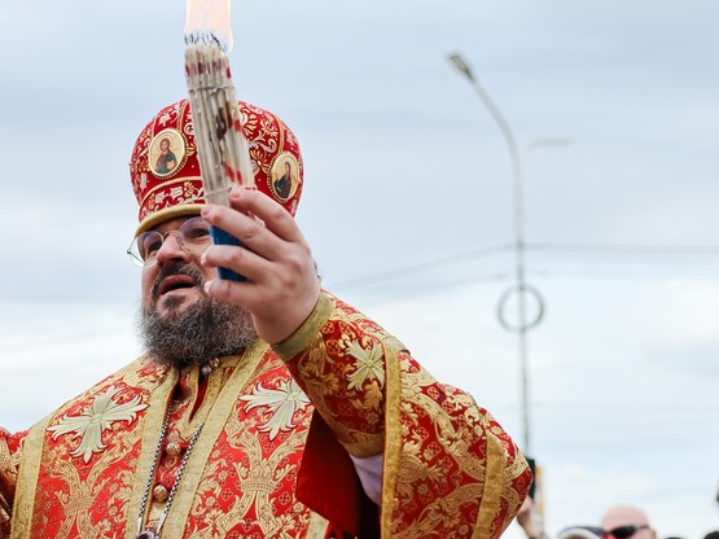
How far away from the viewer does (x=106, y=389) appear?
4462mm

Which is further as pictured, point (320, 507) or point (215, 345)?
point (215, 345)

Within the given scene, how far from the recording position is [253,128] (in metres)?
4.35

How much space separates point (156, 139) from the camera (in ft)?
14.5

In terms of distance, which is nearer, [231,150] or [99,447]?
[231,150]

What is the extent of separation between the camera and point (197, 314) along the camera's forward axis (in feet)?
13.9

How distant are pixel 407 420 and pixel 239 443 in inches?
28.8

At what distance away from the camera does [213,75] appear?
127 inches

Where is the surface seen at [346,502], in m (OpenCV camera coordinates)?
(-0.03, 0.47, 3.57)

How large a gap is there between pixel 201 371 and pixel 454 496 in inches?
39.8

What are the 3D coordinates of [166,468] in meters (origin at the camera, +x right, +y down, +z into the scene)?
(-0.44, 0.46, 4.09)

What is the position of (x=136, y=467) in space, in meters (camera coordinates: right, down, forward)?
(-0.51, 0.45, 4.10)

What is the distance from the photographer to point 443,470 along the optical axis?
11.4 ft

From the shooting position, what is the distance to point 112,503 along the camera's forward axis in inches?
159

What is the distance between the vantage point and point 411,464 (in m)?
3.44

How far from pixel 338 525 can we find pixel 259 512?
1.21ft

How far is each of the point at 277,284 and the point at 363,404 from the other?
1.14ft

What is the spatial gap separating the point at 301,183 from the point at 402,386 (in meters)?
1.10

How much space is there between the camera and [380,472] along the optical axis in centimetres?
351

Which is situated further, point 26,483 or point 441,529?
point 26,483

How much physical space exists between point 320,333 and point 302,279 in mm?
130
